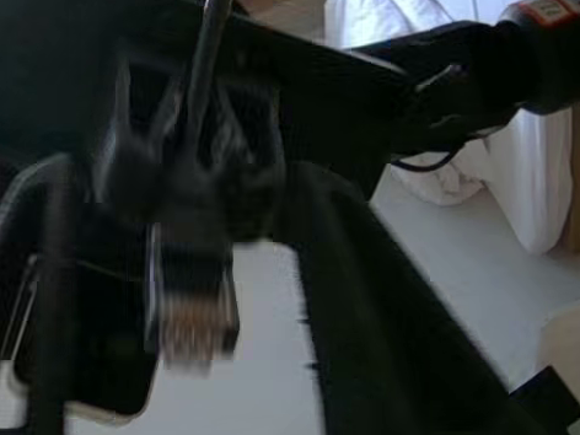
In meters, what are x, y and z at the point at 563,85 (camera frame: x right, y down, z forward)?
(0.189, -0.094, 0.611)

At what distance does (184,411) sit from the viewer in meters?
2.101

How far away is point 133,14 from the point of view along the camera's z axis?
0.191 meters

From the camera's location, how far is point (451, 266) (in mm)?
2300

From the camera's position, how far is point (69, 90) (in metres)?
0.190

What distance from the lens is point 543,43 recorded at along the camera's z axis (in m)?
0.598

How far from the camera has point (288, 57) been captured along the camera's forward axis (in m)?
0.201

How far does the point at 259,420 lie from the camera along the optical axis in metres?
2.078

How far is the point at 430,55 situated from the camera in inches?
22.54

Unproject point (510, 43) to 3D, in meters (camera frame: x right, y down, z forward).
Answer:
(0.152, -0.124, 0.604)

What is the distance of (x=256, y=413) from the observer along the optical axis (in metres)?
2.096
